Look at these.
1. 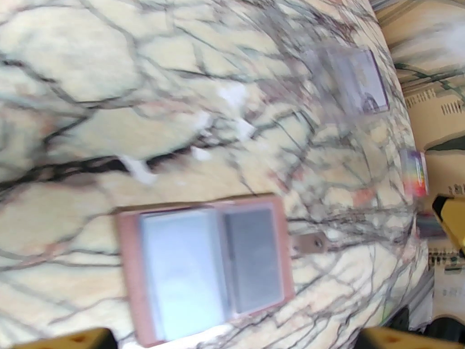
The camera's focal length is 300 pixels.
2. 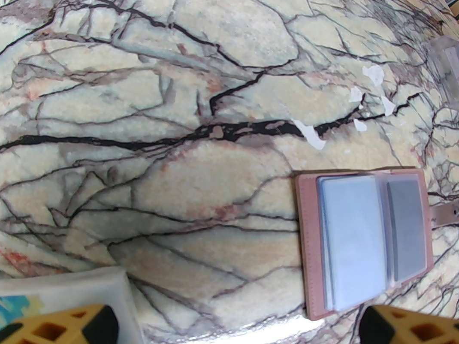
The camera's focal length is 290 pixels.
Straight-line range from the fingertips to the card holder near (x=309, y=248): 106 millimetres.
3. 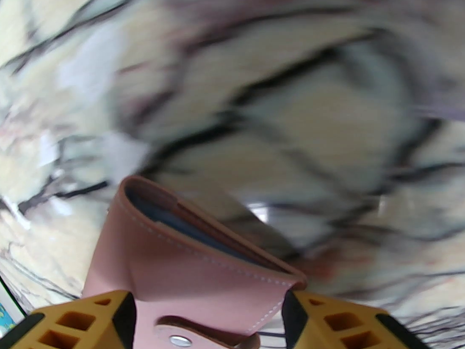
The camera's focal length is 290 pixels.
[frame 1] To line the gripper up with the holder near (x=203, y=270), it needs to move 14 millimetres left.
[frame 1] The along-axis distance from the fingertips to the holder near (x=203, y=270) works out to 118 millimetres.
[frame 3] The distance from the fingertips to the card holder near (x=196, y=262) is 16 millimetres.
